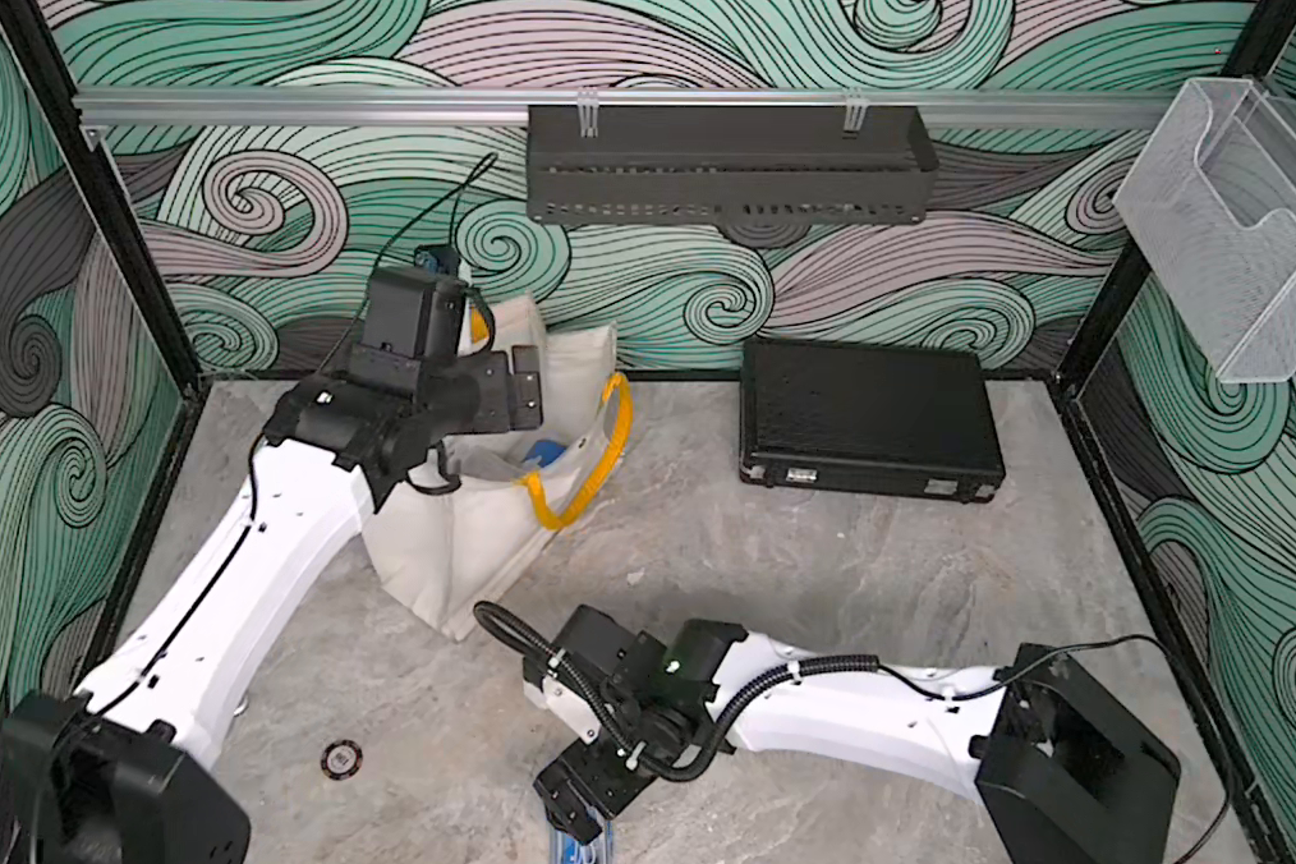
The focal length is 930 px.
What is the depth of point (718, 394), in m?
1.225
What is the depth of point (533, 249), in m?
1.144
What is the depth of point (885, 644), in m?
0.989
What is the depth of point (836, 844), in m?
0.852
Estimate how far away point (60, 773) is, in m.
0.434
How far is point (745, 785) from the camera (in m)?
0.889
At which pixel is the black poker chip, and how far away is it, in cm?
(343, 759), 90.0 cm
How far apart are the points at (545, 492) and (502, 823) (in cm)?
31.0
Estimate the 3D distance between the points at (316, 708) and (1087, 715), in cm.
71.3
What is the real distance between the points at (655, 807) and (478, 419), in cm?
41.6
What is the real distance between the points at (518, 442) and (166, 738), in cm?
73.4
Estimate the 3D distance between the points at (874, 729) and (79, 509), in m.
0.888
